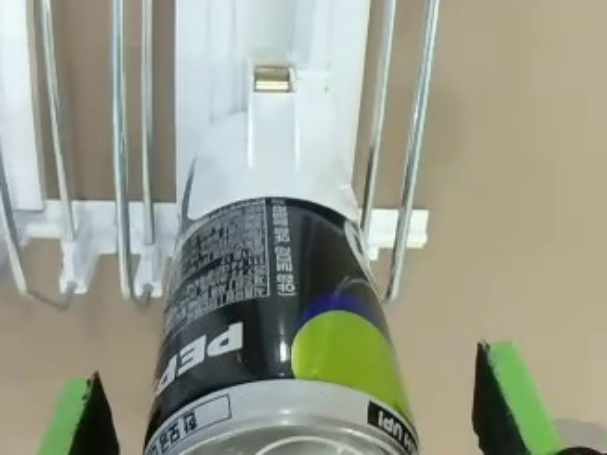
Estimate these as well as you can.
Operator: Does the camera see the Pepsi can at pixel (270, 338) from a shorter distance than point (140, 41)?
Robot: Yes.
